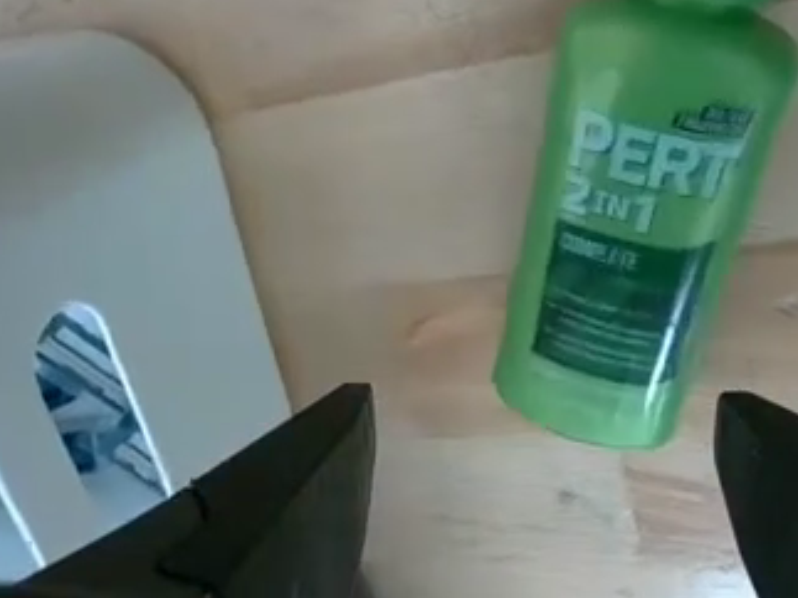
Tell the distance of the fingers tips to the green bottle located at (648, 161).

Roughly 43 millimetres

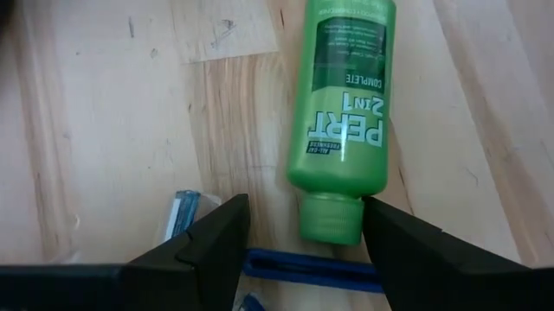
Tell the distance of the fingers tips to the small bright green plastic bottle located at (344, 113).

Roughly 39 millimetres

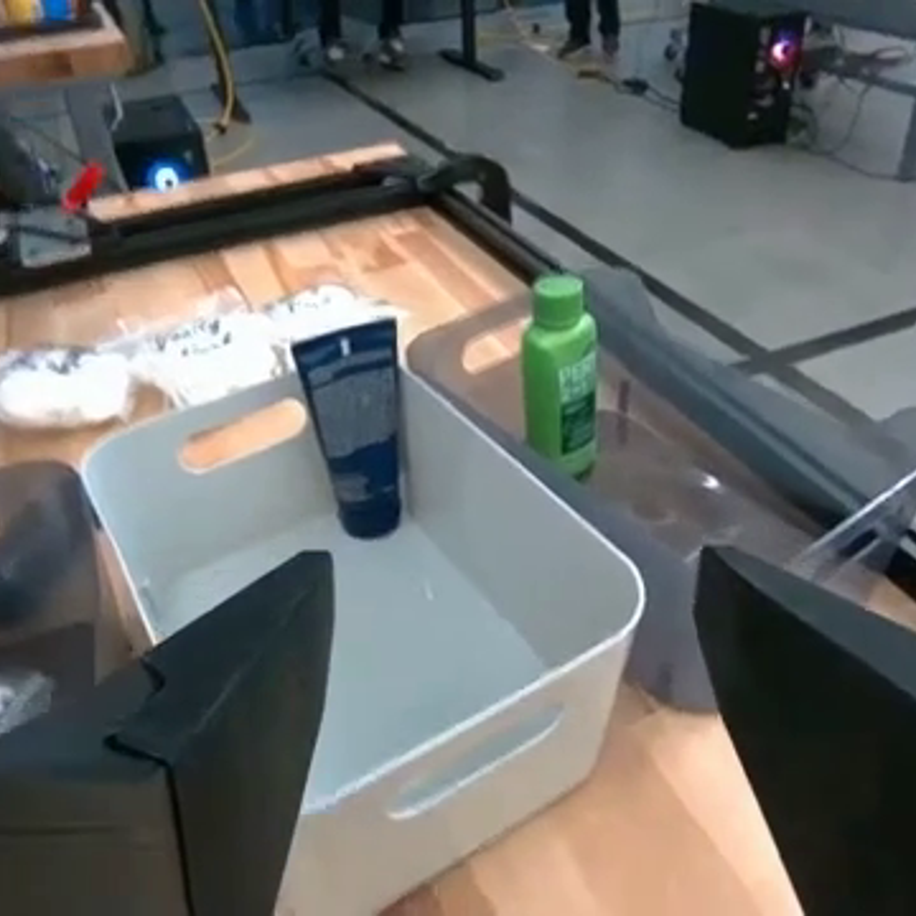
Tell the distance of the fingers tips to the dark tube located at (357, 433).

Roughly 257 millimetres

